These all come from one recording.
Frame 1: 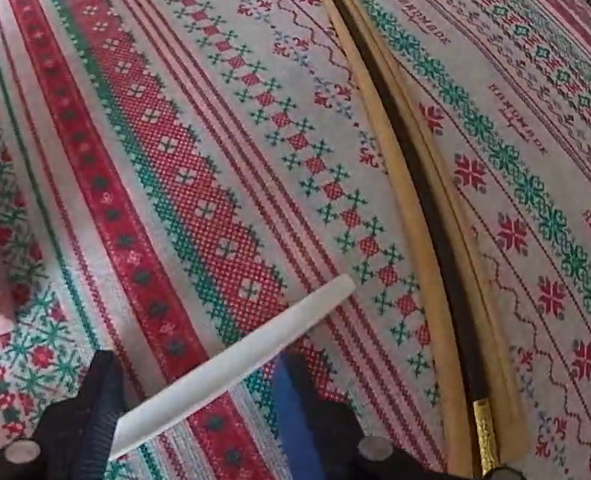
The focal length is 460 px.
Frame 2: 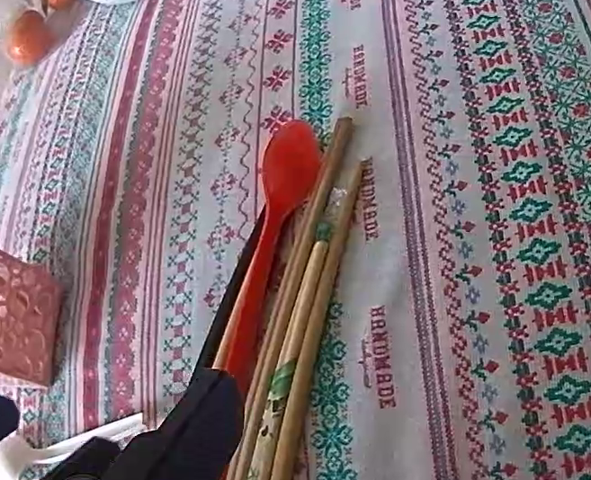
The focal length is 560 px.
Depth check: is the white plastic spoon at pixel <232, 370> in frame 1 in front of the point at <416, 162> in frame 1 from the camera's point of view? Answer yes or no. Yes
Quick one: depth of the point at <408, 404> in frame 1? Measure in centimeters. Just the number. 12.9
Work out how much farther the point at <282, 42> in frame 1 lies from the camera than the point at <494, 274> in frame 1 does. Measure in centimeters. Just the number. 2.8
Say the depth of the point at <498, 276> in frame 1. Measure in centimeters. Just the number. 15.3
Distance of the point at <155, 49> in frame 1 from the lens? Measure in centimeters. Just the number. 16.7
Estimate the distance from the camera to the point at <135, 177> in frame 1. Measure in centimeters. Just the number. 14.2
